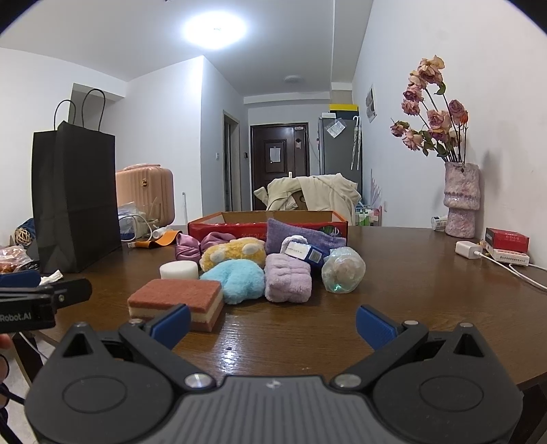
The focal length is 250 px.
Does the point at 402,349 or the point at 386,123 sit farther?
the point at 386,123

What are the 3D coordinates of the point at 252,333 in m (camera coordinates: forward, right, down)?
(0.244, -0.023, 0.087)

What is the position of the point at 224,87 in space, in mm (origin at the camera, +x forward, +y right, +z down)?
(3383, -811, -2515)

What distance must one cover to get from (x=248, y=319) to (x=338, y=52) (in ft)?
10.833

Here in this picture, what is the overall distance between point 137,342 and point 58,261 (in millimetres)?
538

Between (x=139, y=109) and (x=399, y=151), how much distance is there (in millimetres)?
3324

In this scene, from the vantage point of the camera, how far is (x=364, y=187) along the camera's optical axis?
292.6 cm

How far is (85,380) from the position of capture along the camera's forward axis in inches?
1.73

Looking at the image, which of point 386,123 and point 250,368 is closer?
point 250,368

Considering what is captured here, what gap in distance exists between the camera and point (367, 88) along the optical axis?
7.228ft

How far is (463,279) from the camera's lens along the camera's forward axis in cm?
33.9

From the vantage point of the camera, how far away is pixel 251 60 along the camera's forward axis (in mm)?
2857

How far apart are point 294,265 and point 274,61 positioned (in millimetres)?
3685

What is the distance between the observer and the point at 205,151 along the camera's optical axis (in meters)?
3.040

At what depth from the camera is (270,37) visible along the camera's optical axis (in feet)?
7.360

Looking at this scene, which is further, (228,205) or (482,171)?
(228,205)

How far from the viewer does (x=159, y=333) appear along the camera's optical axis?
9.5 centimetres

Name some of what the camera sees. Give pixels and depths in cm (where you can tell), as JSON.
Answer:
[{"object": "layered sponge", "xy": [176, 301]}, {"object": "red box", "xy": [267, 222]}, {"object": "white foam disc", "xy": [179, 270], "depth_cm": 34.8}]
